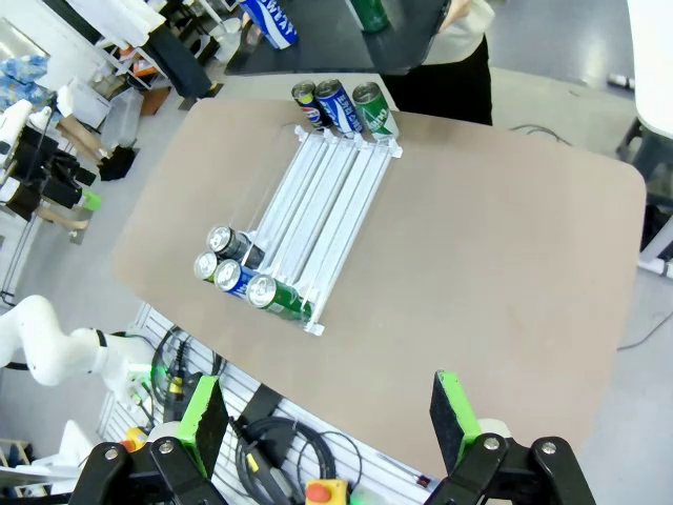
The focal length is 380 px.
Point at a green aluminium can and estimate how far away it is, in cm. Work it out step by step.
Location: (368, 95)
Edges: (363, 118), (388, 106)
Apparent size = √((388 - 363)² + (118 - 106)²) = 28 px
True size ≈ 5.0 cm
Distance from the camera = focal length × true size / apparent size = 380 × 5.0 / 28 = 67.9 cm
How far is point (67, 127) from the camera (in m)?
2.28
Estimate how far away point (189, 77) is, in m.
2.32
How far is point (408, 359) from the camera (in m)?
0.58
